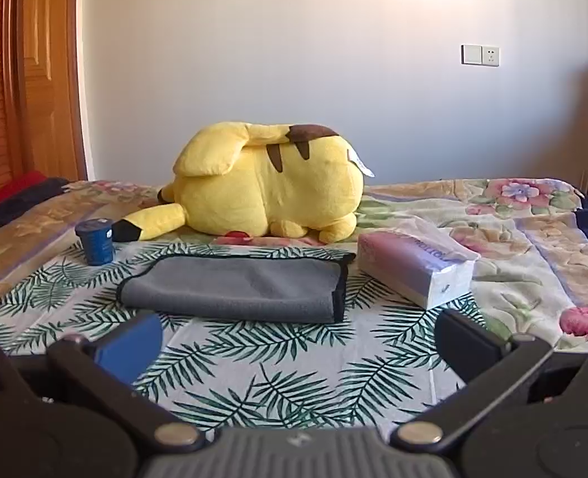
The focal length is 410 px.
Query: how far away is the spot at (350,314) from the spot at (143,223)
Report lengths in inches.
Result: I get 17.6 inches.
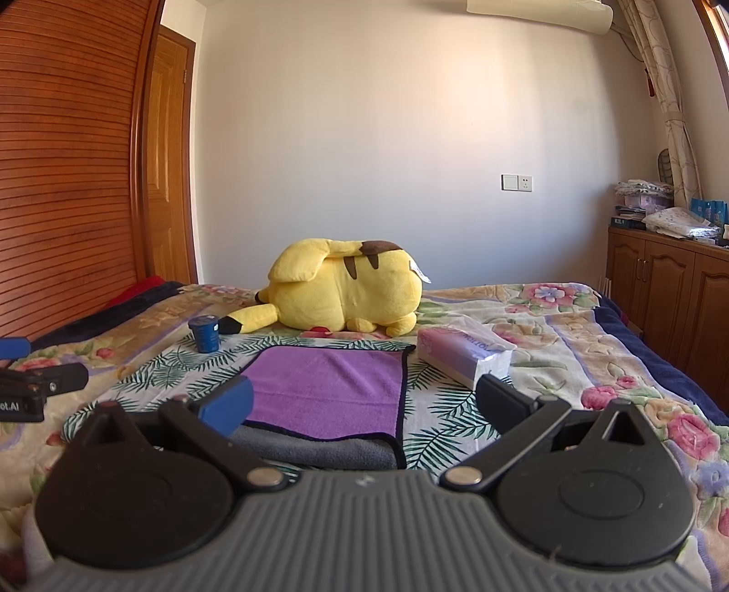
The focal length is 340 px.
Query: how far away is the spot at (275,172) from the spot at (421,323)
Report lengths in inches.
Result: I get 54.8 inches.
